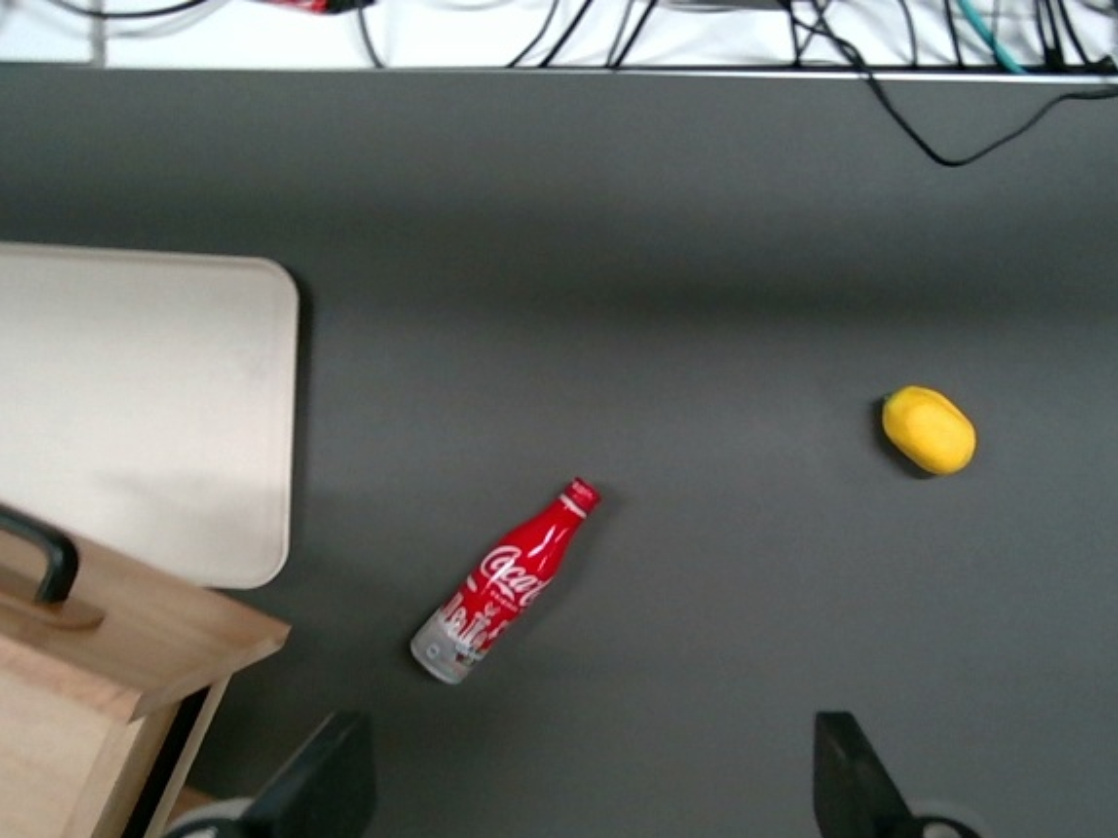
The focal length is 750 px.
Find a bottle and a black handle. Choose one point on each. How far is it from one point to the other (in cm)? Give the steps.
Bottle: at (517, 570), depth: about 57.8 cm
Black handle: at (59, 546), depth: about 35.7 cm
Offset in the image plane: about 19.1 cm
Depth offset = 57.8 - 35.7 = 22.1 cm
Distance = sqrt(offset in the image plane^2 + depth offset^2) = sqrt(19.1^2 + 22.1^2) = 29.2 cm
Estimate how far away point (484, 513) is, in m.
0.624
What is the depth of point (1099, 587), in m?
0.638
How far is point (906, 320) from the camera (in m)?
0.628
